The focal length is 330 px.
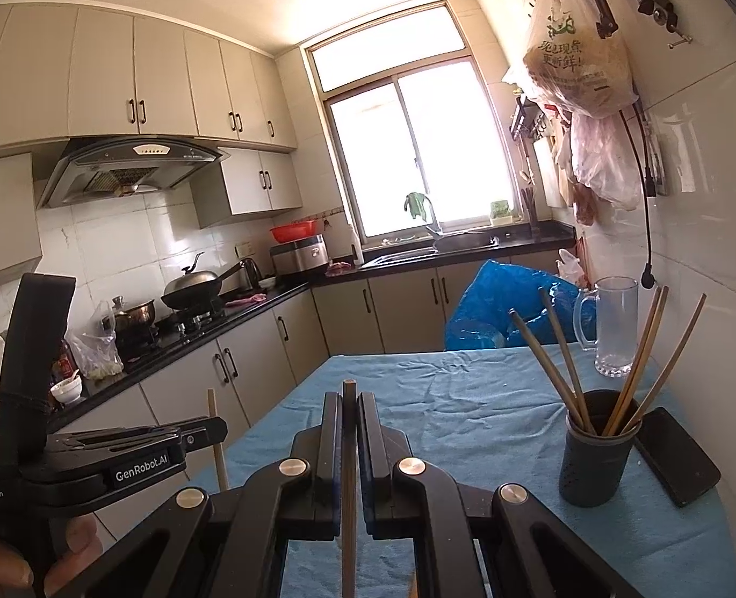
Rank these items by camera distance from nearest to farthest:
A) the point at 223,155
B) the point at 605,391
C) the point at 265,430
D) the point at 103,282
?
the point at 605,391 → the point at 265,430 → the point at 103,282 → the point at 223,155

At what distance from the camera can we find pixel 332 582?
0.225 metres

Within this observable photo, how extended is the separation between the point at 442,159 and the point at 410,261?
0.860 meters

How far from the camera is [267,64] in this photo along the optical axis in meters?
1.954

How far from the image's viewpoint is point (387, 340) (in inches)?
70.75

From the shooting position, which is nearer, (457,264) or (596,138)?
(596,138)

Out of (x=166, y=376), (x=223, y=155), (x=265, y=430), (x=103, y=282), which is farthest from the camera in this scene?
(x=223, y=155)

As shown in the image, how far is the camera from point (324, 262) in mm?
1866

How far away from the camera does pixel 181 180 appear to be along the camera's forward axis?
1519 mm

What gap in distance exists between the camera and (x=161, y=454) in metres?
0.111

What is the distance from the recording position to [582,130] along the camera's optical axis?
1.838ft

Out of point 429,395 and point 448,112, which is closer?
point 429,395

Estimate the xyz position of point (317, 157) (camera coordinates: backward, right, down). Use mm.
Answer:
(-2200, -345, -1019)

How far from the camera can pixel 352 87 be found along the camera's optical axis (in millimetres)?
2043

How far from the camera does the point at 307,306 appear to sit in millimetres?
1824

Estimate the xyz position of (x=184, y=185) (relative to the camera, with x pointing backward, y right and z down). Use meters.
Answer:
(-1.694, -1.099, -0.706)

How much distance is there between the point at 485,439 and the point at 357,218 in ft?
6.909

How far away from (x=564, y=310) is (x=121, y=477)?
31.15 inches

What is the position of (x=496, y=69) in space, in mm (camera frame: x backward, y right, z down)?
(-1623, 851, -1474)

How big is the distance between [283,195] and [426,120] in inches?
43.54

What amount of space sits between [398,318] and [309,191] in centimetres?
120.4

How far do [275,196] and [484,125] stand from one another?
1450mm

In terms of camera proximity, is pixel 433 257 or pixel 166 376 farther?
pixel 433 257
